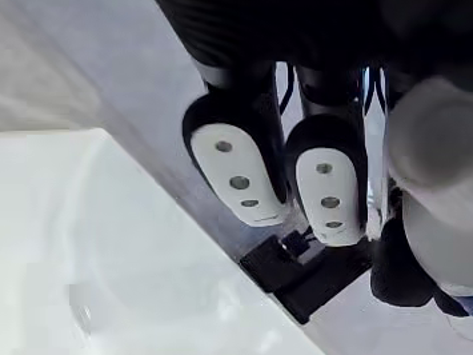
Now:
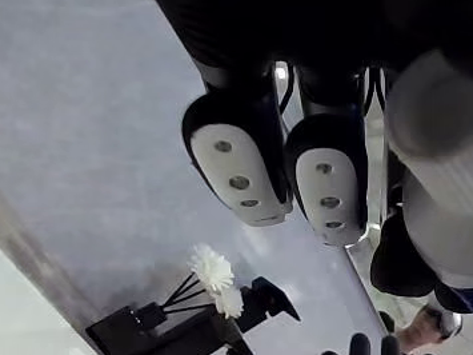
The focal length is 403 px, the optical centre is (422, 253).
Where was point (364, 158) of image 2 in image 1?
on the gripper
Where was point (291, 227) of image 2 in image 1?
hidden
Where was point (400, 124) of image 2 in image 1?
on the gripper
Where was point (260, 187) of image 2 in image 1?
on the gripper
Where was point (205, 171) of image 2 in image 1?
on the gripper
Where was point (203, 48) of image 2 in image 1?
on the gripper
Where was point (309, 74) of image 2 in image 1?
on the gripper
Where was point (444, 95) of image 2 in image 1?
on the gripper
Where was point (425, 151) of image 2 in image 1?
on the gripper
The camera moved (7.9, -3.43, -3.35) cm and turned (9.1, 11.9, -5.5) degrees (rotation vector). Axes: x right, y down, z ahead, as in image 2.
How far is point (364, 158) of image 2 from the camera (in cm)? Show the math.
Match in image 1: it moves with the camera, so can't triangulate
Depth by eye: about 10.1 cm
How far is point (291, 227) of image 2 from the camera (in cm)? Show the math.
Match in image 1: hidden, so can't triangulate
Depth by eye: about 54.3 cm
